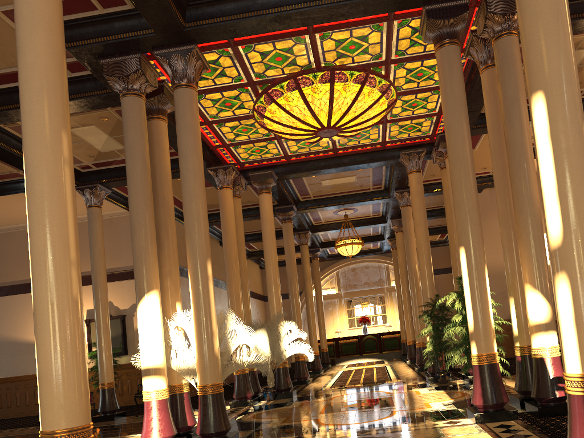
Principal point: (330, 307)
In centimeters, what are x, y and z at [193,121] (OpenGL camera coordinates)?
(-209, 276, -738)

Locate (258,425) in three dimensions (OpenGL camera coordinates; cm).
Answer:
(-125, -207, -868)

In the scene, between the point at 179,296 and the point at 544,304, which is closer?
the point at 544,304

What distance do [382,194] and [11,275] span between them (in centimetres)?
1262

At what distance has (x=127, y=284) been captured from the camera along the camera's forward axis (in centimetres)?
1604

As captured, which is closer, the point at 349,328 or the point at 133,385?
the point at 133,385

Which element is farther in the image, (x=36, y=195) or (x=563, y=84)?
(x=36, y=195)

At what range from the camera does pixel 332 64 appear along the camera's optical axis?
8.76 m

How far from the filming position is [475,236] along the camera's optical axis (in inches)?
271

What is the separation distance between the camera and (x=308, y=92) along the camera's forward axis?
9081mm

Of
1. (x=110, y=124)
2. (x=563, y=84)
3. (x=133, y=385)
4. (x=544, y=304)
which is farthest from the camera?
(x=133, y=385)

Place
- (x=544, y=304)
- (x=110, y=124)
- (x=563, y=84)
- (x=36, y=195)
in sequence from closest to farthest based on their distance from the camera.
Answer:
(x=563, y=84)
(x=36, y=195)
(x=544, y=304)
(x=110, y=124)

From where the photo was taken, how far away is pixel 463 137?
6984 mm

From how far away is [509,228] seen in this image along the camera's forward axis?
7.69 metres

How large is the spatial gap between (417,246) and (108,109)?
7560 mm

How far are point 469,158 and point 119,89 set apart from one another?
5319 millimetres

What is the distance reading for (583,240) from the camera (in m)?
3.44

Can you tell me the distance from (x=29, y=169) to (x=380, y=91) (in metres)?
7.22

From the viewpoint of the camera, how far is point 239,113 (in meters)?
10.2

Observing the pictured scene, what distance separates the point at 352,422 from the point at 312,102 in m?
5.89

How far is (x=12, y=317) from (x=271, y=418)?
11841 millimetres

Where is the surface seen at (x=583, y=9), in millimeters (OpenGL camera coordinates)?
(3872, 4652, -7743)

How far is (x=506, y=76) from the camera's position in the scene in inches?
276
